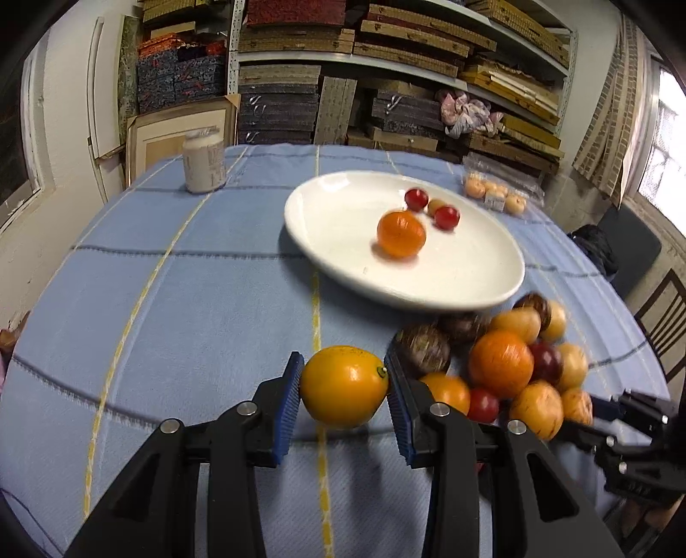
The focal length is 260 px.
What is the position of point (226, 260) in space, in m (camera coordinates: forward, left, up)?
(0.231, 0.112, 0.030)

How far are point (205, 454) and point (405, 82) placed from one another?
152.5cm

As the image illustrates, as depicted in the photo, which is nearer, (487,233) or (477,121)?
(487,233)

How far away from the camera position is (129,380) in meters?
0.132

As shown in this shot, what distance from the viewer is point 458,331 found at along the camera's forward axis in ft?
0.553

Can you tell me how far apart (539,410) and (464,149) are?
1427 millimetres

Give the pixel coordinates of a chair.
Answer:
(660, 313)

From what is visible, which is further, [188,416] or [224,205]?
[224,205]

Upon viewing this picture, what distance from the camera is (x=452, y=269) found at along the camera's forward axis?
25.1 cm

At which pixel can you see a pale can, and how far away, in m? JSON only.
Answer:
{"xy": [204, 161], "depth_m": 0.296}

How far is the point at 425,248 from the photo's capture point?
27.2 cm

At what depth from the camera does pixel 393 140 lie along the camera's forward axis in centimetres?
115.8

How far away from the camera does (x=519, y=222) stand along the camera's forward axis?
1.335 feet

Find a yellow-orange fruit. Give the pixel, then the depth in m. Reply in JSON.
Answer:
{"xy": [343, 386], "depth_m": 0.095}

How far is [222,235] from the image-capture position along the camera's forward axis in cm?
25.8

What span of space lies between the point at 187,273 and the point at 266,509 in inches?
7.91

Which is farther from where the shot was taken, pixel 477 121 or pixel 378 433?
pixel 477 121

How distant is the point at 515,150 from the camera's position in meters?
1.082

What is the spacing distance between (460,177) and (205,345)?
58.8 centimetres

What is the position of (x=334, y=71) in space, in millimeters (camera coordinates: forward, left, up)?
(964, 51, 1088)

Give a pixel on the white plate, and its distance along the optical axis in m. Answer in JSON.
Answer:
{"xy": [343, 241], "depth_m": 0.260}
